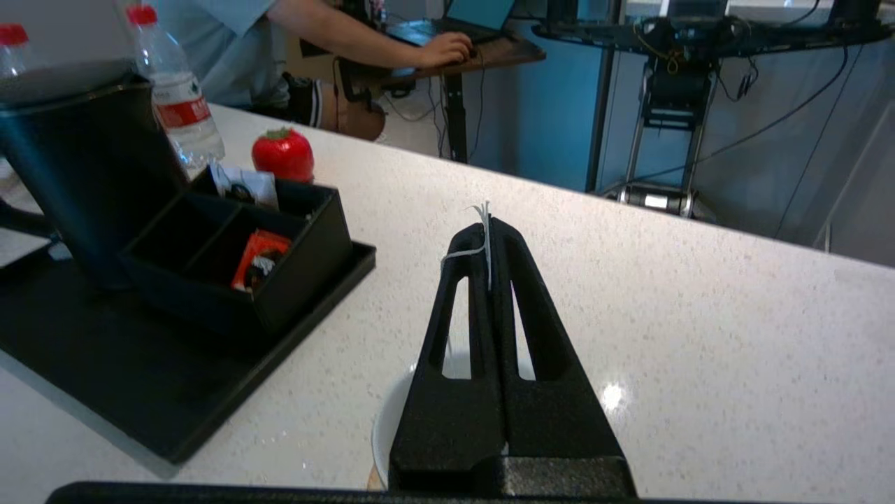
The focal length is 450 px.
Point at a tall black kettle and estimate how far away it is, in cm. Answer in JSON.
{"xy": [85, 145], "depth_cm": 38.6}
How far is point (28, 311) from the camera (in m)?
0.449
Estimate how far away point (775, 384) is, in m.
0.309
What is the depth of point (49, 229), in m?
0.464
